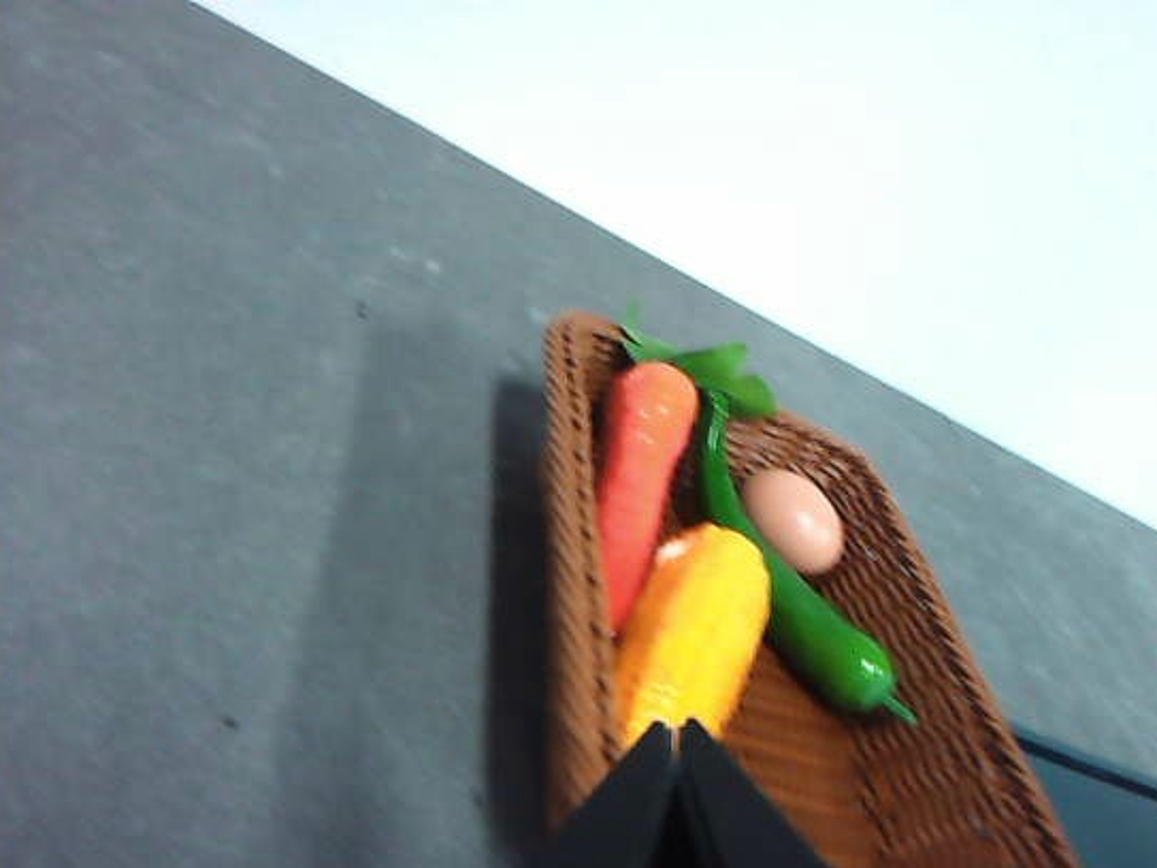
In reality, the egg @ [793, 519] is 5.7 centimetres wide.
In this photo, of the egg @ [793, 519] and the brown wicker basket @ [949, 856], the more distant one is the egg.
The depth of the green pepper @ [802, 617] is 40.9 centimetres.
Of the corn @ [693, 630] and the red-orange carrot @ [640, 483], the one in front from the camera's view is the corn.
